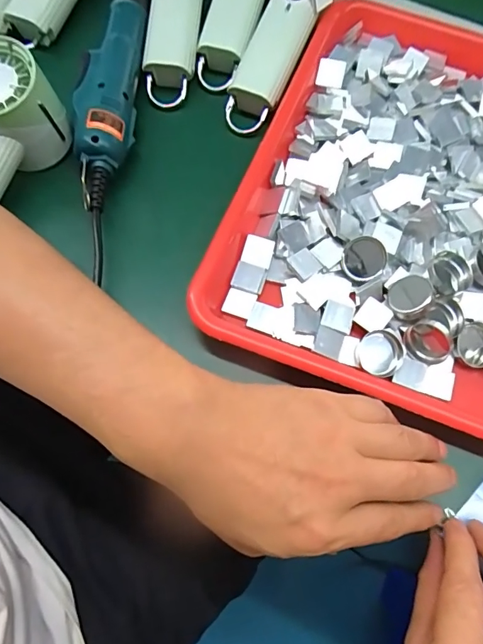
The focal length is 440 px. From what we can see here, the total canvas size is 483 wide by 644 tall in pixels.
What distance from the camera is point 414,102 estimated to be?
0.368 meters

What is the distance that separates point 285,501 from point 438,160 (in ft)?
0.938

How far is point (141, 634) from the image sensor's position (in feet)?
1.221

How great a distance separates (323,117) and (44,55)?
25.7 cm

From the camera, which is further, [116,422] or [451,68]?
[451,68]

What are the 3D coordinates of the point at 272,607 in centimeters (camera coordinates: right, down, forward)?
(6.9, 64.0, 92.4)

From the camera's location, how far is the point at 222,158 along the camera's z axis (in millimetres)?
365

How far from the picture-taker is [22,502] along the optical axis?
38.8 cm

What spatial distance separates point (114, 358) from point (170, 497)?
261 mm

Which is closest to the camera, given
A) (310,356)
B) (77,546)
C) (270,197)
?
(310,356)

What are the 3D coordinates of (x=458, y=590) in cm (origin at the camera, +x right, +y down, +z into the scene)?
(11.0, 13.7, 20.6)

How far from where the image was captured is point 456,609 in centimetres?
19.9

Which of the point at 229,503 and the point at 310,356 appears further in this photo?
the point at 310,356

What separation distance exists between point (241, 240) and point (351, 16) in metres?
0.236

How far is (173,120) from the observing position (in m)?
0.390

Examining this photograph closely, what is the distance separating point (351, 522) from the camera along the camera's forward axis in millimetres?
214

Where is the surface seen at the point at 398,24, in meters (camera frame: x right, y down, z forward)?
(0.134, -0.247, 0.393)

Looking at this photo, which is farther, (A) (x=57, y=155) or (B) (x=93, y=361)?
(A) (x=57, y=155)

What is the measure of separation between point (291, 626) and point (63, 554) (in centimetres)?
73.9

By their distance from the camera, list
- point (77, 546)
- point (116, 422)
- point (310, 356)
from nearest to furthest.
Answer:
point (116, 422) → point (310, 356) → point (77, 546)

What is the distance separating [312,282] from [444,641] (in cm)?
21.9

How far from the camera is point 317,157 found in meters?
0.349

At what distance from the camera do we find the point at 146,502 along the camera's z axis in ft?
1.373
